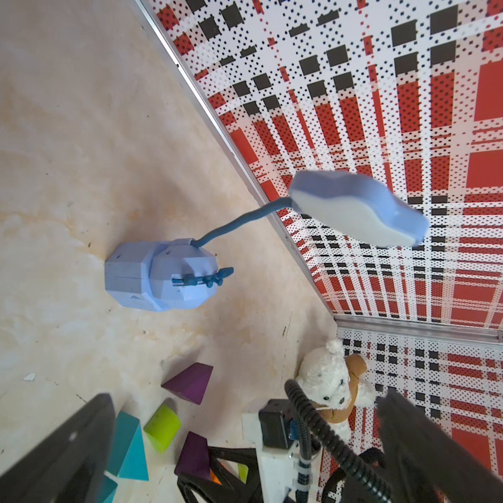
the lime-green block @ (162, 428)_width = 3.1 centimetres
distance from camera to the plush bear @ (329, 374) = 59.1 centimetres
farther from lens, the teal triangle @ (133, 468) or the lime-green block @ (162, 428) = the lime-green block
